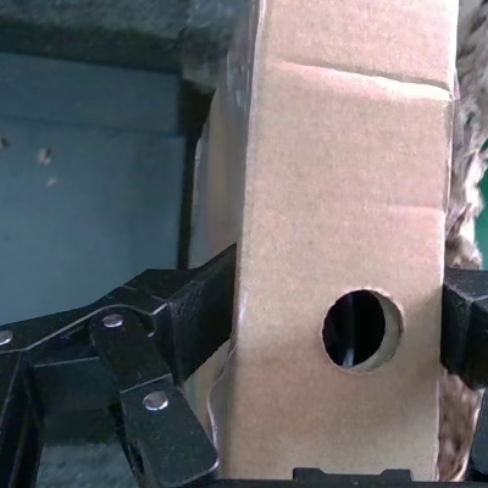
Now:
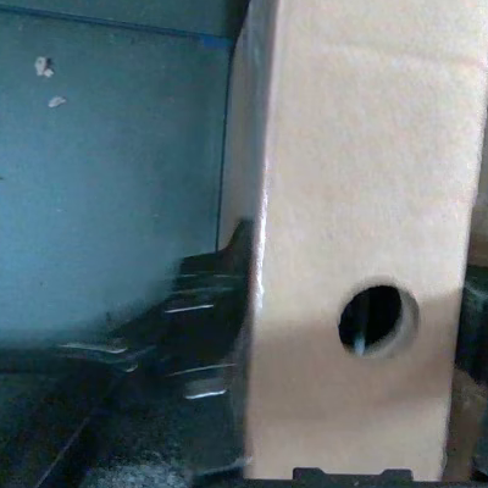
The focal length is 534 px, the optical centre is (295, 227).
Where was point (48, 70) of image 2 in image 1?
[47, 158]
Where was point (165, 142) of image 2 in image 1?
[135, 210]
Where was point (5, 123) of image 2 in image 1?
[14, 198]
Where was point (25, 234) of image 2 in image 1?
[26, 281]
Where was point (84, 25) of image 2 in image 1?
[75, 125]
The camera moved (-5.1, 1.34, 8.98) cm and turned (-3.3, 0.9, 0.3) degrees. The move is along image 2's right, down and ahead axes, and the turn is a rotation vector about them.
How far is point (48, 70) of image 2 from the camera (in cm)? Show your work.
Match in image 1: (47, 158)
Lens distortion: small
Corrected for the turn = (47, 158) rotated by (3.3, -0.9, -0.3) degrees = (34, 127)
Shift in y = 127 - 70 = 57 px
Pixels from centre = 127 - 227 = -100 px
Depth = (focal length × move down - pixels from centre × move ahead) / shift = (534 × 1.34 - (-100) × 8.98) / 57 = (715.56 - (-898)) / 57 = 1613.56 / 57 = 28.3 cm
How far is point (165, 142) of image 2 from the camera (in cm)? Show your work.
Match in image 1: (135, 210)
Lens distortion: small
Corrected for the turn = (135, 210) rotated by (3.3, -0.9, -0.3) degrees = (125, 180)
Shift in x = 125 - 165 = -40 px
Pixels from centre = 125 - 295 = -170 px
Depth = (focal length × move right - pixels from centre × move ahead) / shift = (534 × (-5.1) - (-170) × 8.98) / (-40) = (-2723.4 - (-1526.6)) / (-40) = -1196.8 / (-40) = 29.9 cm
